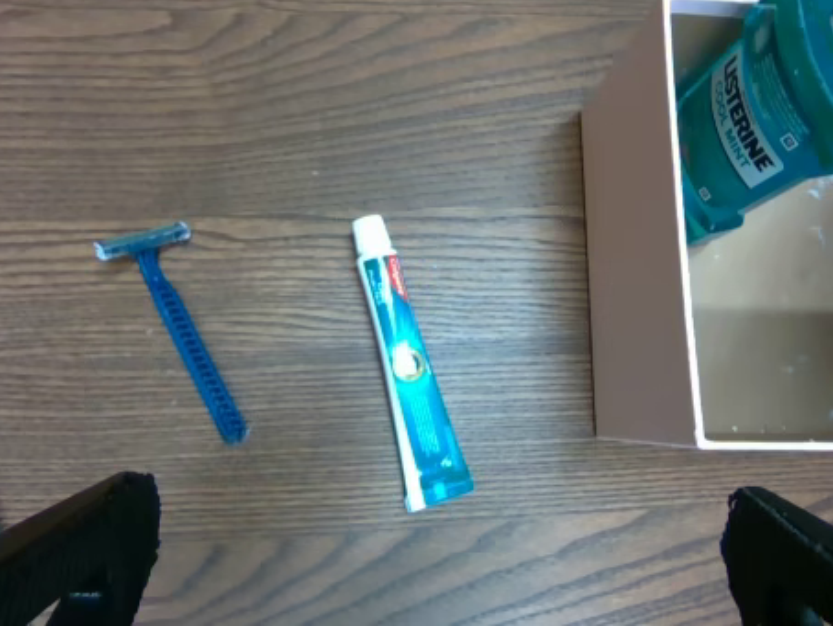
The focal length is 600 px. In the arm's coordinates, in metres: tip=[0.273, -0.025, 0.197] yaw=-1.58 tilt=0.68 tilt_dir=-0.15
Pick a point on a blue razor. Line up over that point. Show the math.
Blue razor: at (140, 246)
Spot straight below the gripper: (389, 453)
Gap right in the picture ≈ -0.123 m
Gap up in the picture ≈ 0.097 m
Picture right, in the arm's axes = (cos(yaw), sin(yaw)) = (cos(-1.58), sin(-1.58)) = (-0.009, -1.000)
Picture up, in the arm's axes = (-sin(yaw), cos(yaw)) = (1.000, -0.009)
Move = gap right × picture right + gap up × picture up = -0.123 × (-0.009, -1.000) + 0.097 × (1.000, -0.009) = (0.098, 0.122) m
Goal = tip + move = (0.273, -0.025) + (0.098, 0.122) = (0.371, 0.097) m
Length of the move = √(0.098² + 0.122²) = 0.156 m
Already lined up (within 0.02 m)? 0.156 ≥ 0.02, so no
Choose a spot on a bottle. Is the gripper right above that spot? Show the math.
Bottle: at (793, 109)
Spot straight below the gripper: (389, 453)
Gap right in the picture ≈ 0.143 m
Gap up in the picture ≈ 0.128 m
Picture right, in the arm's axes = (cos(yaw), sin(yaw)) = (cos(-1.58), sin(-1.58)) = (-0.009, -1.000)
Picture up, in the arm's axes = (-sin(yaw), cos(yaw)) = (1.000, -0.009)
Move = gap right × picture right + gap up × picture up = 0.143 × (-0.009, -1.000) + 0.128 × (1.000, -0.009) = (0.127, -0.144) m
Goal = tip + move = (0.273, -0.025) + (0.127, -0.144) = (0.400, -0.169) m
Length of the move = √(0.127² + (-0.144)²) = 0.192 m
Lined up (within 0.02 m)? 0.192 ≥ 0.02, so no
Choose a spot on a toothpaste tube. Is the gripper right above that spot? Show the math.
Toothpaste tube: at (439, 480)
Spot straight below the gripper: (389, 453)
Gap right in the picture ≈ 0.024 m
Gap up in the picture ≈ -0.012 m
Picture right, in the arm's axes = (cos(yaw), sin(yaw)) = (cos(-1.58), sin(-1.58)) = (-0.009, -1.000)
Picture up, in the arm's axes = (-sin(yaw), cos(yaw)) = (1.000, -0.009)
Move = gap right × picture right + gap up × picture up = 0.024 × (-0.009, -1.000) + (-0.012) × (1.000, -0.009) = (-0.012, -0.024) m
Goal = tip + move = (0.273, -0.025) + (-0.012, -0.024) = (0.261, -0.049) m
Length of the move = √((-0.012)² + (-0.024)²) = 0.027 m
Lined up (within 0.02 m)? 0.027 ≥ 0.02, so no
